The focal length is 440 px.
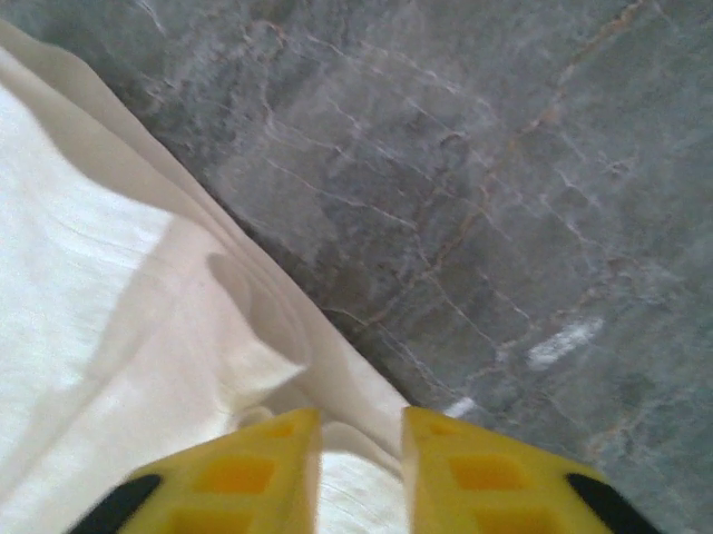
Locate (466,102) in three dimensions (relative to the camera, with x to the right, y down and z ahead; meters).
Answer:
(0.026, -0.039, 0.107)

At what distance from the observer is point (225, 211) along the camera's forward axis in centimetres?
11.9

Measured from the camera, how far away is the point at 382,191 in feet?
0.372

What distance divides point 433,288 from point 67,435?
12.0 cm

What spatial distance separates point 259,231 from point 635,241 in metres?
0.098

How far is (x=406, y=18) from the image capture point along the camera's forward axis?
0.104 meters

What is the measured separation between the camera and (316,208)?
116 millimetres

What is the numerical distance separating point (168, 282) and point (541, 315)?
0.331ft

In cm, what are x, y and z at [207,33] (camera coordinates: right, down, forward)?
(-3.9, -5.8, 10.9)

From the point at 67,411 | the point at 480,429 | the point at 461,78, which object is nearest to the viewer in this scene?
the point at 480,429

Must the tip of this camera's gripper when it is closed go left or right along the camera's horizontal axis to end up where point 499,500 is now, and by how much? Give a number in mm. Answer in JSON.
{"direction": "right", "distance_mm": 18}

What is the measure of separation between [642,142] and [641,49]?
21mm

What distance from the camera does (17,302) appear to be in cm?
12.5

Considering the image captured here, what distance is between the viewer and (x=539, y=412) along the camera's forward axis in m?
0.123

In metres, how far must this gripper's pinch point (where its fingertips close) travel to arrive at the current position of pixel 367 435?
0.038

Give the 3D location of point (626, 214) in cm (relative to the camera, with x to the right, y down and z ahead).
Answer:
(6.7, -1.2, 10.9)

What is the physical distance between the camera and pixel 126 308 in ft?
0.397

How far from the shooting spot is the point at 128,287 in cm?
11.9

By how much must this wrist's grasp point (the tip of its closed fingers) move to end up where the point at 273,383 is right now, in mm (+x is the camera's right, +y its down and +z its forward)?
(-24, -2, 25)

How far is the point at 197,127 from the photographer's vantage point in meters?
0.115

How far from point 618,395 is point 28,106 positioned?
0.172 meters

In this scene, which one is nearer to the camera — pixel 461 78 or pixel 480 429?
pixel 480 429

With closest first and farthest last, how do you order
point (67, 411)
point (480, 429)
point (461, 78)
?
1. point (480, 429)
2. point (461, 78)
3. point (67, 411)

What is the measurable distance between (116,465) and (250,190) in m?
0.094

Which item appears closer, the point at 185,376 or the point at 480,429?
the point at 480,429

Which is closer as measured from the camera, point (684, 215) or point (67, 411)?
point (684, 215)

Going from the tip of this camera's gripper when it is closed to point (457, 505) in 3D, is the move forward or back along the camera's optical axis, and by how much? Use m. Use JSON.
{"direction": "back", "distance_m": 0.037}
